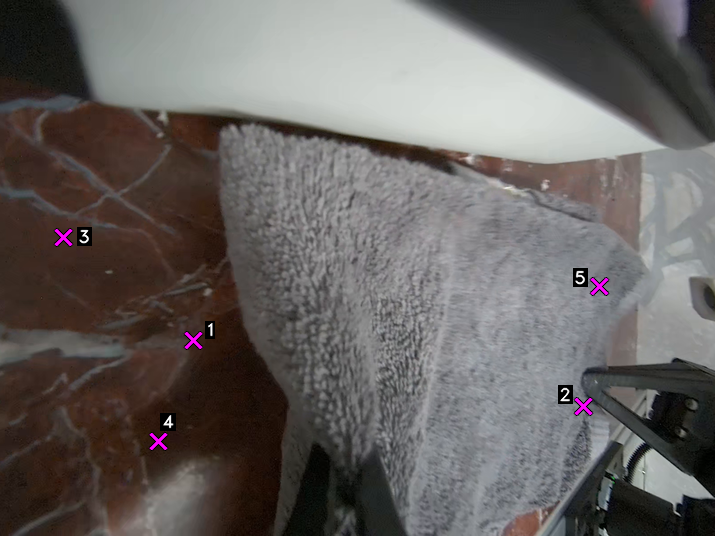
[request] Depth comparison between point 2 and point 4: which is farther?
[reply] point 2
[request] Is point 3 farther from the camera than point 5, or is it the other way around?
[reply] point 5
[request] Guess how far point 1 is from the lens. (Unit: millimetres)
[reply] 104 millimetres
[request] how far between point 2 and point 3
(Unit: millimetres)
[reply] 337 millimetres
